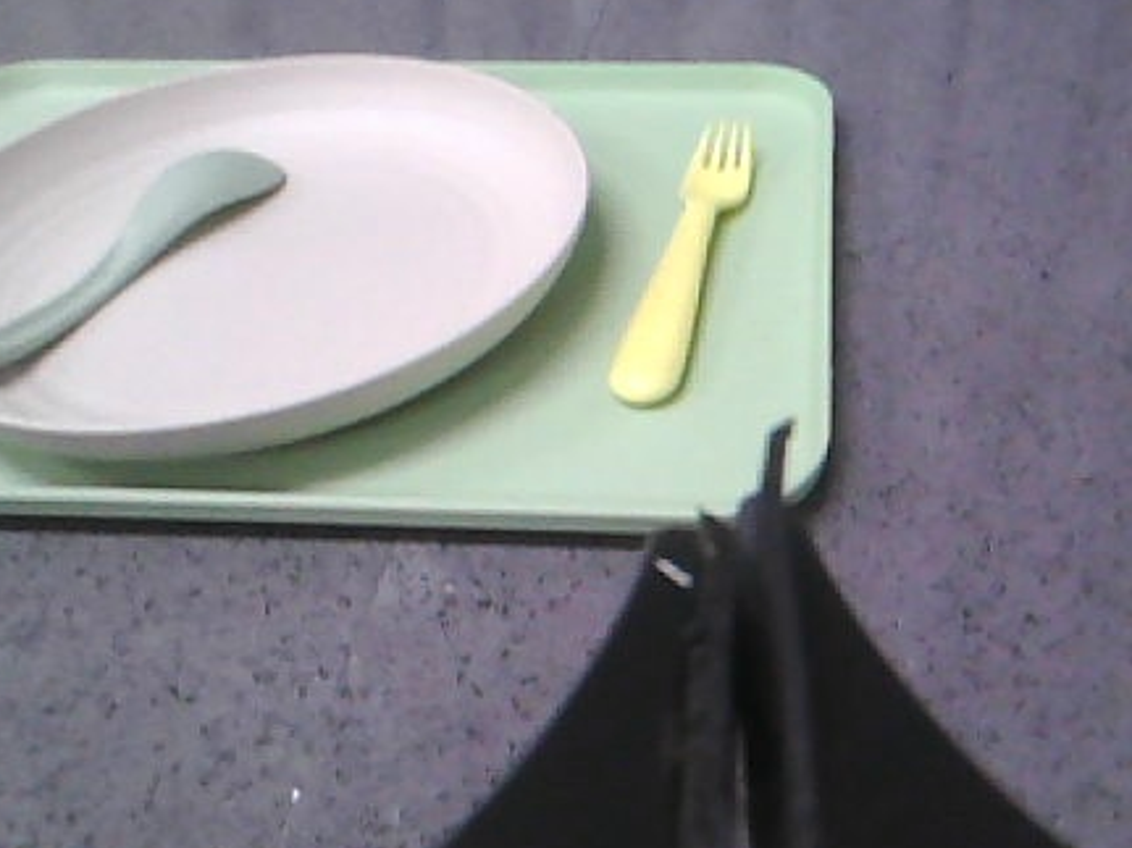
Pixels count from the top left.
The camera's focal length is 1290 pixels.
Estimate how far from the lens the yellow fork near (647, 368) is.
approx. 0.389 m
